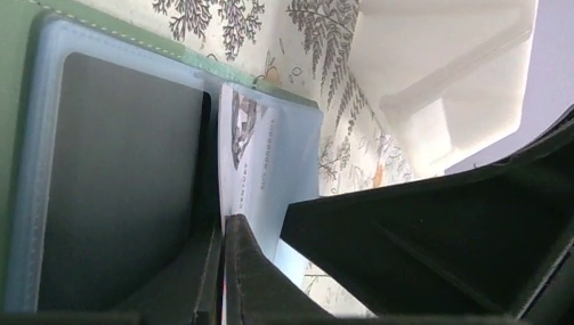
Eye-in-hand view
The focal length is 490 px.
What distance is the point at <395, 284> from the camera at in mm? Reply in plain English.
Relative to the camera, the point at <395, 284> sits at a depth of 166 mm.

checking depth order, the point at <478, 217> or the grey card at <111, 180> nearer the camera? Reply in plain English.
In this photo, of the point at <478, 217> and the grey card at <111, 180>, the one closer to the camera is the grey card at <111, 180>.

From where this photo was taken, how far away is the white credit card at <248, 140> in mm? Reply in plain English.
Seen from the camera, the white credit card at <248, 140> lies at a depth of 155 mm.

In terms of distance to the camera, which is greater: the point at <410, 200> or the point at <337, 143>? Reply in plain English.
Of the pair the point at <410, 200> and the point at <337, 143>, the one farther out is the point at <337, 143>.

